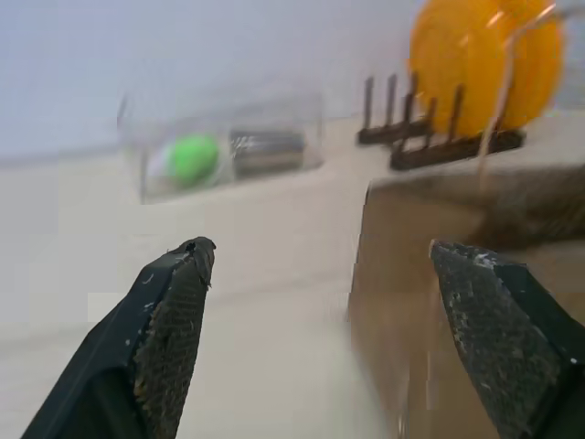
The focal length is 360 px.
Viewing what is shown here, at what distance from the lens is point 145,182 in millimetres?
462

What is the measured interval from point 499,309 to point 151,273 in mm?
71

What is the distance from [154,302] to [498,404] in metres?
0.071

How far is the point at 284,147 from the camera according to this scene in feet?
1.608

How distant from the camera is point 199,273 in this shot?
92 millimetres

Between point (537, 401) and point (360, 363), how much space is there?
18.8cm

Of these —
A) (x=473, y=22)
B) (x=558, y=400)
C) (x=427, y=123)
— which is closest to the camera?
(x=558, y=400)

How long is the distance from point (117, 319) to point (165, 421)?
0.022 meters

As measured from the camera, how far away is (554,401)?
0.198ft

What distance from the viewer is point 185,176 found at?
1.530ft

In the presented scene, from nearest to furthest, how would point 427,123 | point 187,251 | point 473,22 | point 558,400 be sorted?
point 558,400, point 187,251, point 473,22, point 427,123

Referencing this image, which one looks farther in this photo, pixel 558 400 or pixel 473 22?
pixel 473 22

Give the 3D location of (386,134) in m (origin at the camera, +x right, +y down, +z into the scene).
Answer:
(0.137, -0.128, 0.523)

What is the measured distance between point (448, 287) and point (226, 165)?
41.3 cm

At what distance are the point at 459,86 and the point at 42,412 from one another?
479 millimetres

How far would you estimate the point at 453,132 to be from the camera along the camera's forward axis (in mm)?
460

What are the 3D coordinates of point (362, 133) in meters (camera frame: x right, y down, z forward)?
(0.104, -0.130, 0.529)

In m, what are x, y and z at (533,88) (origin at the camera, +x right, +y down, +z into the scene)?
(0.290, -0.162, 0.426)

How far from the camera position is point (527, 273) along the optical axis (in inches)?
2.99

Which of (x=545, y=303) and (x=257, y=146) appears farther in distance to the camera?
(x=257, y=146)

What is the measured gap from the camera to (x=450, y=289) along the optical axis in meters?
0.092

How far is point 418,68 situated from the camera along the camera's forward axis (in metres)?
0.497

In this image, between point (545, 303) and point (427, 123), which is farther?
point (427, 123)
